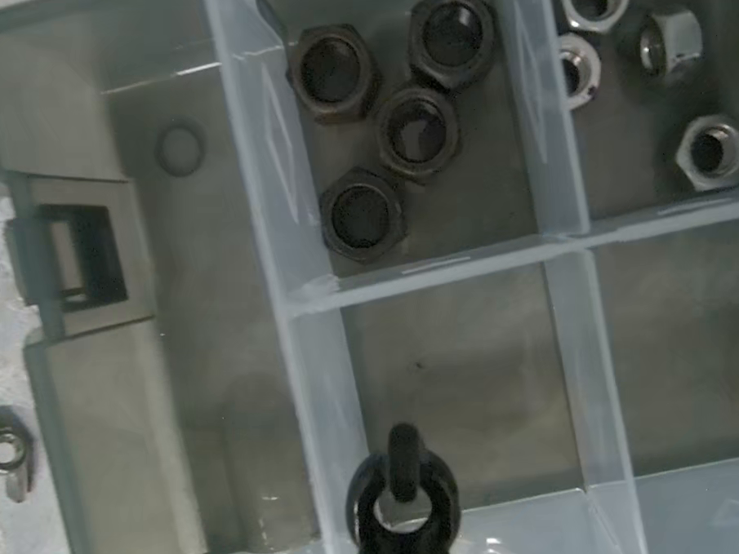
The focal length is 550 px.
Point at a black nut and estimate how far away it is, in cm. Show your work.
Position in the image: (452, 34)
Opposite edges: (408, 38), (496, 38)
Span in pixels = 496 - 408 = 88 px
Real span ≈ 2.4 cm
Distance = focal length * real span / span in pixels = 550 * 2.4 / 88 = 15.0 cm
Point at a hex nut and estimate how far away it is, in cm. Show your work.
Position in the image: (359, 205)
Opposite edges: (326, 245), (394, 188)
Span in pixels = sqrt((394 - 326)^2 + (245 - 188)^2) = 89 px
Real span ≈ 2.4 cm
Distance = focal length * real span / span in pixels = 550 * 2.4 / 89 = 14.8 cm
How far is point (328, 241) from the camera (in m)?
0.154
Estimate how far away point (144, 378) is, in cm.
16.3
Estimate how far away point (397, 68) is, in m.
0.163
